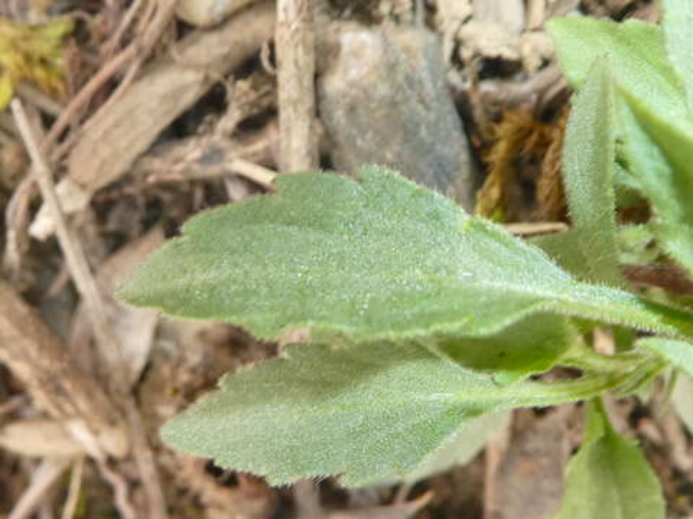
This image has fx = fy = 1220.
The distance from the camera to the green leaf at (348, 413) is 3.4 inches.
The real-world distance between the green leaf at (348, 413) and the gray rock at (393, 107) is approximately 1.0 inches.
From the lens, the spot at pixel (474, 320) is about 2.9 inches away.
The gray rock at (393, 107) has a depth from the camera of 3.8 inches.
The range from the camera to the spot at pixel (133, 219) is 4.4 inches.
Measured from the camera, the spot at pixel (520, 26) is 3.8 inches away.
